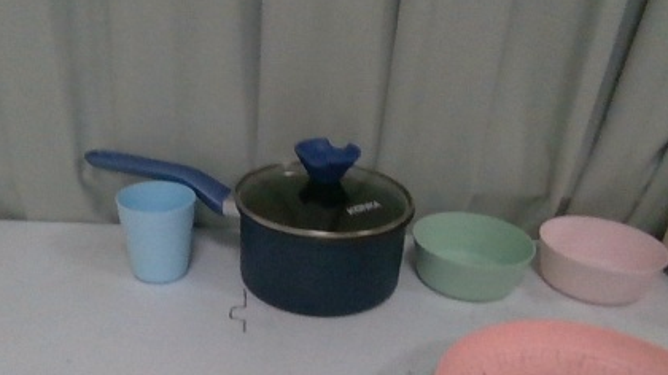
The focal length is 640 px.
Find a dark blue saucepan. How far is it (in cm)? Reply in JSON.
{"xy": [325, 220], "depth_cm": 55.6}
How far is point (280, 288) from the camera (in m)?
0.58
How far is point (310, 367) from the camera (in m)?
0.52
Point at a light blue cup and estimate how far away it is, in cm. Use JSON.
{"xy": [155, 208], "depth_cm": 64.4}
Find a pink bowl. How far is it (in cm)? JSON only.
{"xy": [592, 269], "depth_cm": 59.7}
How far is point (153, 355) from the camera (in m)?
0.54
